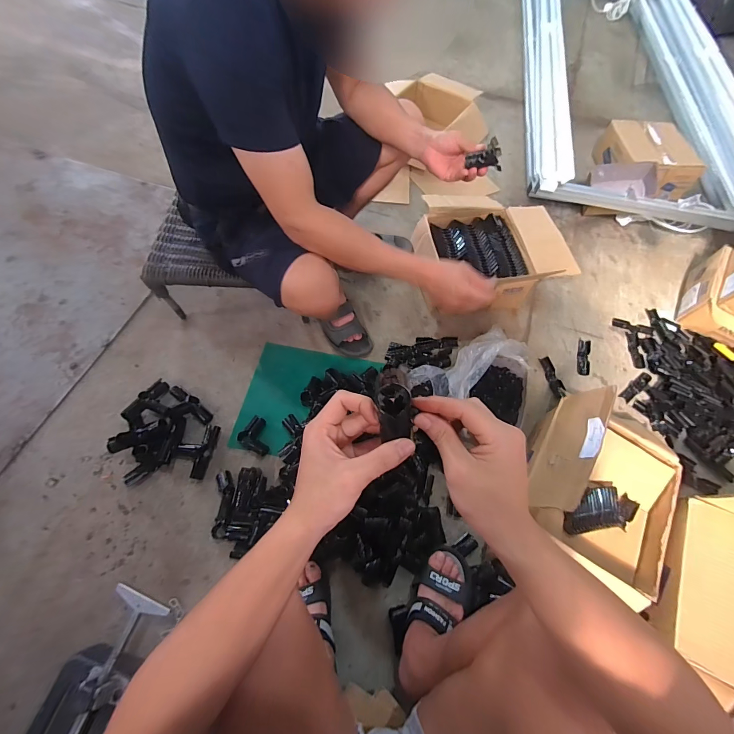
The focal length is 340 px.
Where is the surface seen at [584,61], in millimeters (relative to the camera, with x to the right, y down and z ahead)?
(1210, -1696, 1907)

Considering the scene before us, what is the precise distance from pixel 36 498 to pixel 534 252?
1454mm

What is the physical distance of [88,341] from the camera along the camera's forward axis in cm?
99.0

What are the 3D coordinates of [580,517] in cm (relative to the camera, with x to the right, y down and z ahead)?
(45.1, 31.8, 72.5)

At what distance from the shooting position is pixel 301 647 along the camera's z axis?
373 mm

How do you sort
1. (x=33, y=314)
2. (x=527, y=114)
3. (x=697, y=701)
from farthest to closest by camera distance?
(x=527, y=114)
(x=33, y=314)
(x=697, y=701)

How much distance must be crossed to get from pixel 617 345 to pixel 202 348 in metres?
1.27

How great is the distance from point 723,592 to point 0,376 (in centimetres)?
171.9

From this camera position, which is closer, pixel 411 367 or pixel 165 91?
pixel 165 91

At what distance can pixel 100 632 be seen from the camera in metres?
0.69

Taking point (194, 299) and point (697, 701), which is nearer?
point (697, 701)

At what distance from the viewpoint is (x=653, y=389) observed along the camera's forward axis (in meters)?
0.98

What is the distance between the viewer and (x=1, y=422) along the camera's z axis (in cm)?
85.3

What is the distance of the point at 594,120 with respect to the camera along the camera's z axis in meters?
1.48

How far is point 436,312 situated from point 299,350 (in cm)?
44.8

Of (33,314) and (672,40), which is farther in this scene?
(672,40)

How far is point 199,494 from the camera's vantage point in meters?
0.82

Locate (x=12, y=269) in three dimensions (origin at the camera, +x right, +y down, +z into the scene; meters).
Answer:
(-1.127, -0.308, 1.091)

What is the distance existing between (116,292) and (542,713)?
132.0 centimetres

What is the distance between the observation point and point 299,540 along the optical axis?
304 mm

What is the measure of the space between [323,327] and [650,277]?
1.17 m

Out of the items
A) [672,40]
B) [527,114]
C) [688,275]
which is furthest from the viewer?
[672,40]

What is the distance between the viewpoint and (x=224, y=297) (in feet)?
3.54
